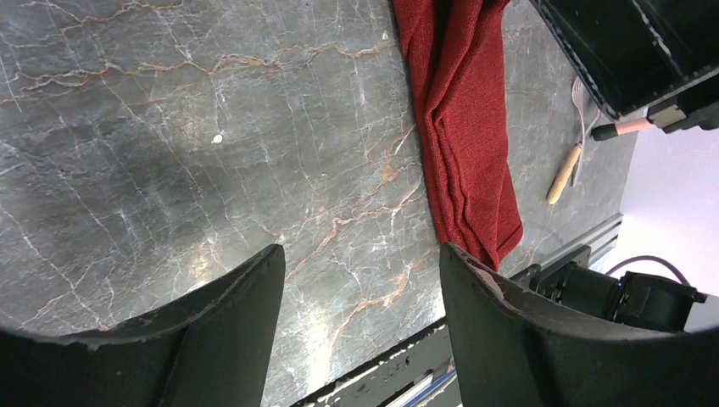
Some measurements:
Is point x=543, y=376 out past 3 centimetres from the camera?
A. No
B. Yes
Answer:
B
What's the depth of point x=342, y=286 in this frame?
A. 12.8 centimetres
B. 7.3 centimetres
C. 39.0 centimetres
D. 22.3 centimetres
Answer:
D
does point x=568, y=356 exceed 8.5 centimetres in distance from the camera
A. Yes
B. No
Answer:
B
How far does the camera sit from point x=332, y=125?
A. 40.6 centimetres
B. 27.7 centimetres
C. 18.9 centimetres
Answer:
C
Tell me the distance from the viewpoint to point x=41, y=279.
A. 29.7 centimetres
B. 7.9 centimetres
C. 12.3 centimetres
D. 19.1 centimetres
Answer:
C
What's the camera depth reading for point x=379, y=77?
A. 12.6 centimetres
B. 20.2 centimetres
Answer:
B
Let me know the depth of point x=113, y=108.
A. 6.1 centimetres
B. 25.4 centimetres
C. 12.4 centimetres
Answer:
C
